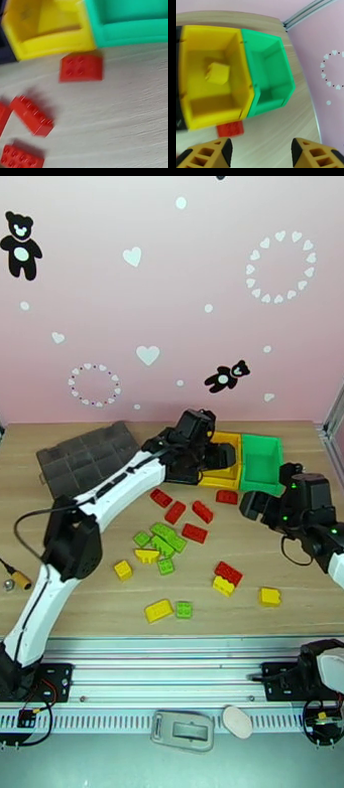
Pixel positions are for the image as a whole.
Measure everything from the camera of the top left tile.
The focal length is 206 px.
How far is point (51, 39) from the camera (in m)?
0.268
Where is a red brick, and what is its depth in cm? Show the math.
Location: (80, 67)
Endpoints: (59, 67), (102, 65)
Apparent span = √((102 - 59)² + (67 - 65)²) = 43 px
Actual span ≈ 6.0 cm
Distance from the camera = focal length × actual span / apparent span = 206 × 6.0 / 43 = 28.7 cm
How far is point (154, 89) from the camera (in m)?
0.232
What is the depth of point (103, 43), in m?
0.241
